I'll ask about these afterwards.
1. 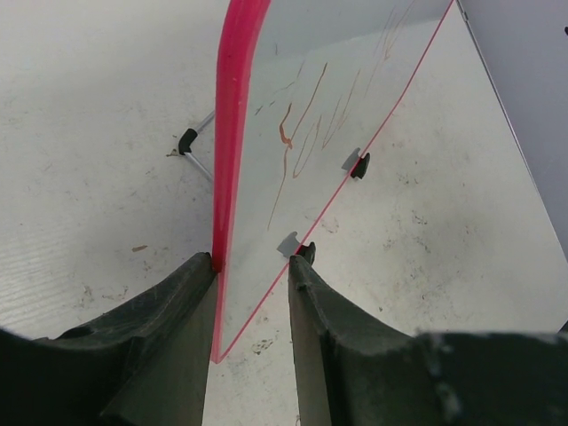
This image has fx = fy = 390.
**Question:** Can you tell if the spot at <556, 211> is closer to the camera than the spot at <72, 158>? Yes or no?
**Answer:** no

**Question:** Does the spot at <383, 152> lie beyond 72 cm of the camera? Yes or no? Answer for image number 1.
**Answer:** no

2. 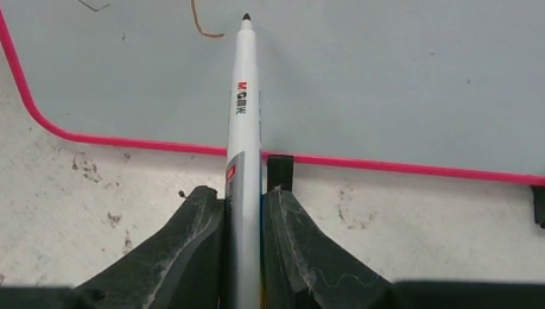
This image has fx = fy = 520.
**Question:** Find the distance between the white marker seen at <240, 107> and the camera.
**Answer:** roughly 16.0 cm

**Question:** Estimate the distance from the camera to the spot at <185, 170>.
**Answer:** roughly 29.1 cm

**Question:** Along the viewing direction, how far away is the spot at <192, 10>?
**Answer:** roughly 21.6 cm

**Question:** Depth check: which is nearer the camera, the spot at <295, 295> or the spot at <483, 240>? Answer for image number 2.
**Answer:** the spot at <295, 295>

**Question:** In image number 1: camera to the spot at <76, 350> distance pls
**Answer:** roughly 4.1 cm

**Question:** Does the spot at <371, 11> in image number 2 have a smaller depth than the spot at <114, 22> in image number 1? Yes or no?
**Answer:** yes

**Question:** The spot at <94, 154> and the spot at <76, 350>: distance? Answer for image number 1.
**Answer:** roughly 30.1 cm

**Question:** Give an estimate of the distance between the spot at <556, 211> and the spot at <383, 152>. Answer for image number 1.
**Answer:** roughly 49.6 cm

